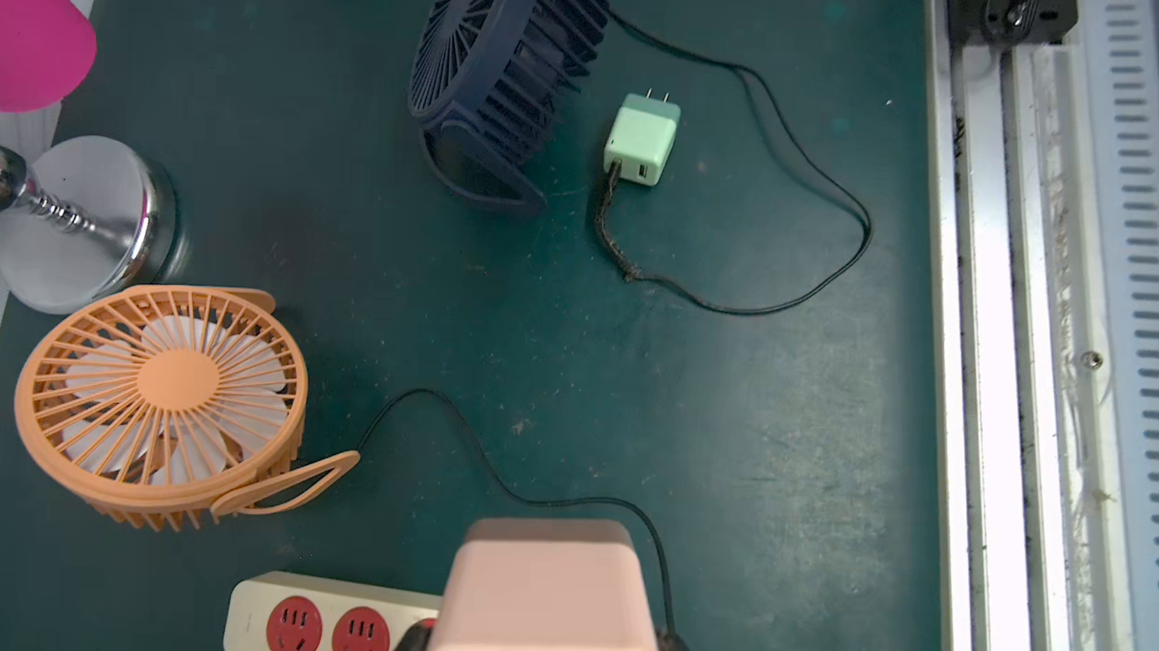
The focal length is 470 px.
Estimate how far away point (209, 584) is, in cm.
33.1
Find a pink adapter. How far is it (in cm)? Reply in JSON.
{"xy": [545, 633], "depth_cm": 7.5}
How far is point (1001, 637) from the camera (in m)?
0.265
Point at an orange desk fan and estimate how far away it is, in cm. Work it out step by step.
Position in the image: (162, 384)
Opposite edges: (108, 297), (227, 514)
Size in the image = √((227 − 108)² + (514 − 297)²) = 247 px
Actual size ≈ 13.5 cm
Depth = focal length × actual size ÷ size in the image = 470 × 13.5 ÷ 247 = 25.7 cm
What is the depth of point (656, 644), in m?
0.080
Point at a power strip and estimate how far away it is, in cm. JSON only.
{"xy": [302, 624], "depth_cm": 29.0}
